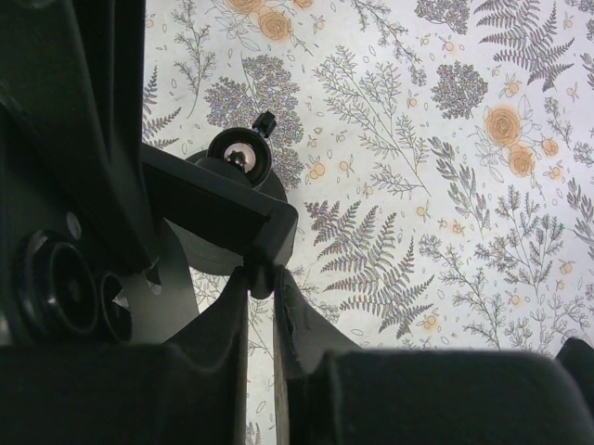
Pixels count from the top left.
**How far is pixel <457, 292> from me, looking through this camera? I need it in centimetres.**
41

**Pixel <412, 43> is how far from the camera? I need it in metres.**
0.41

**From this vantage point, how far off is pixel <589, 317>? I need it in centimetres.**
44

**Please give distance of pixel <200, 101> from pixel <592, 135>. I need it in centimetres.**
41

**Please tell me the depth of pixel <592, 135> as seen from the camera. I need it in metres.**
0.45

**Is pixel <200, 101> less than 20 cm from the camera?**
no

